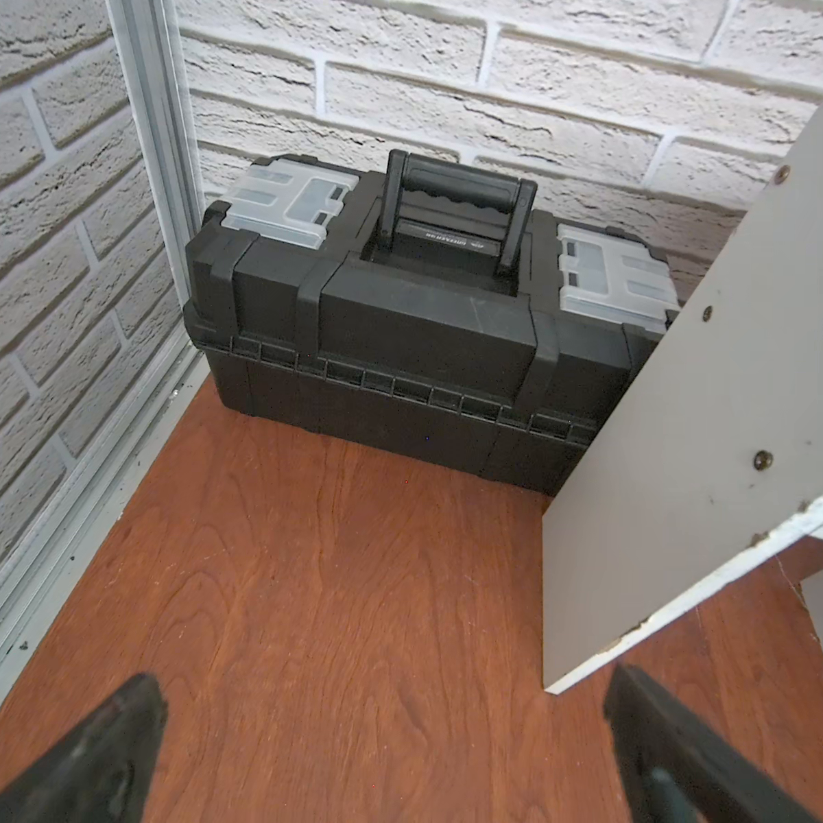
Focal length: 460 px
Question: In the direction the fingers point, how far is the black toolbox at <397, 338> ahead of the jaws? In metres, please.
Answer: ~0.279 m

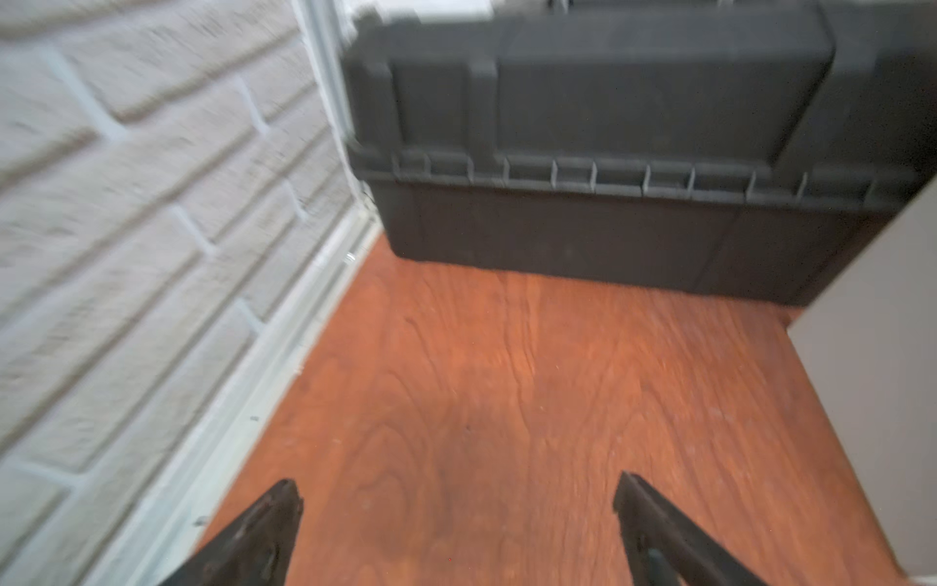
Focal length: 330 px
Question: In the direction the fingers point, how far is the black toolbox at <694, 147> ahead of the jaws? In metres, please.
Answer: ~0.145 m

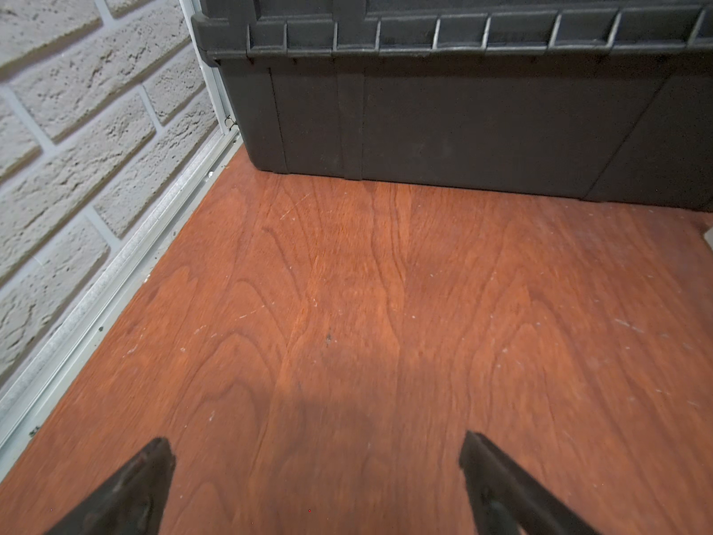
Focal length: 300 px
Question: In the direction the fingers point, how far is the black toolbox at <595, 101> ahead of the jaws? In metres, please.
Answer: ~0.130 m

